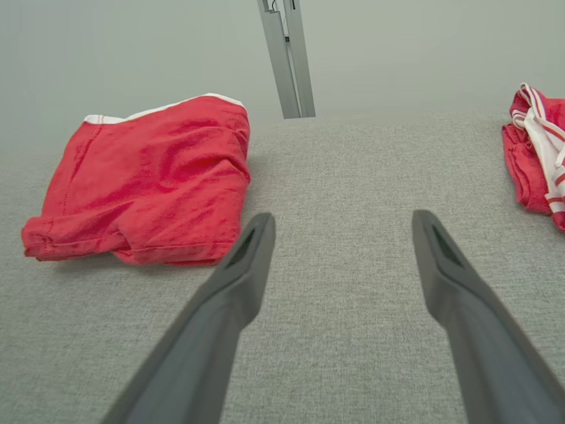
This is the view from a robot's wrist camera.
For the garment at 156,167, is its width over 10 cm?
=> Yes
